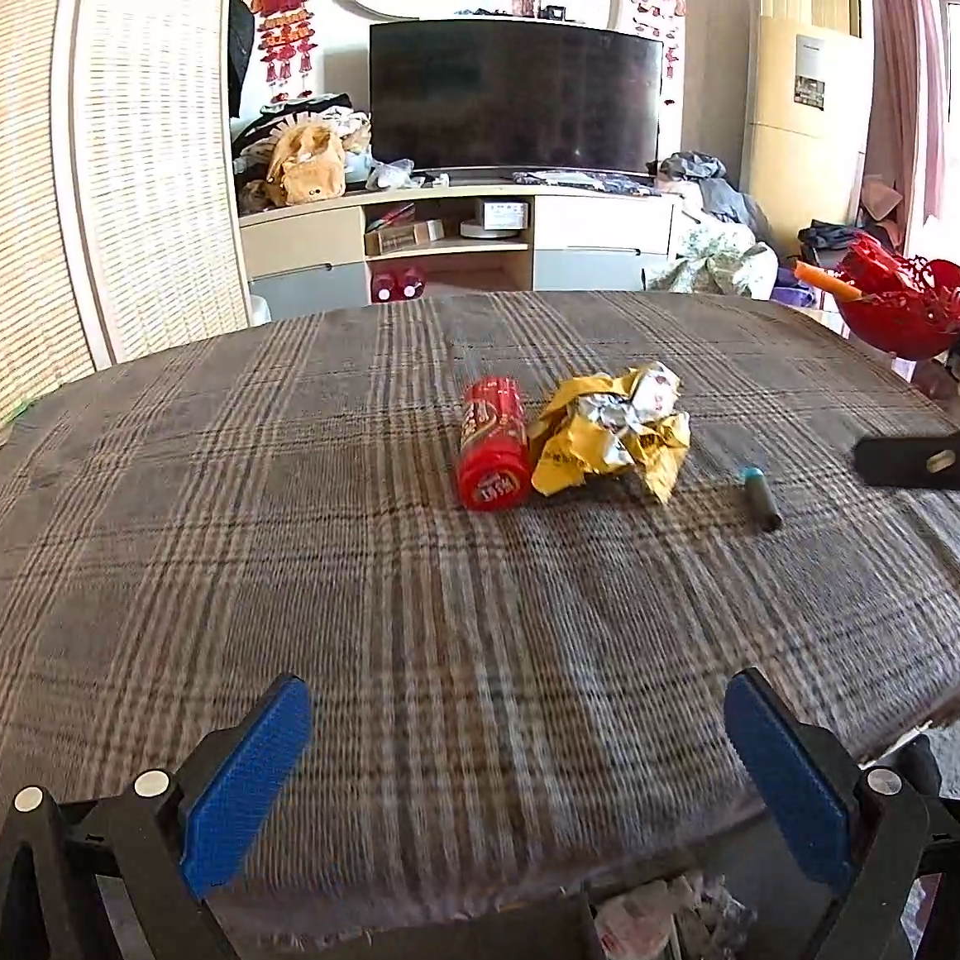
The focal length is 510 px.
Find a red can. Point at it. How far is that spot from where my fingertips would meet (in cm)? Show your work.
Where the fingertips would meet: pixel (520, 666), depth ≈ 13.1 cm
Red can: pixel (492, 453), depth ≈ 23.3 cm
Forward = object depth - fingertip depth = 23.3 - 13.1 = 10.2 cm
Right of the fingertips ≈ -1.3 cm
Down from the fingertips ≈ -7.1 cm
Total distance = √(forward² + right² + down²) = √(10.2² + (-1.3)² + (-7.1)²) = 12.5 cm
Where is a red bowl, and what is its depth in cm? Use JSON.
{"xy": [905, 307], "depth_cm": 43.3}
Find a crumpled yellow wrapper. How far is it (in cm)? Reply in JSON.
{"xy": [612, 435], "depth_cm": 22.6}
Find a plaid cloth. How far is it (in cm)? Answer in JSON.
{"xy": [355, 580], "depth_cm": 20.7}
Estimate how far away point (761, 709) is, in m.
0.09
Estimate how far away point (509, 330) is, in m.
0.43
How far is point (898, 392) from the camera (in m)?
0.40
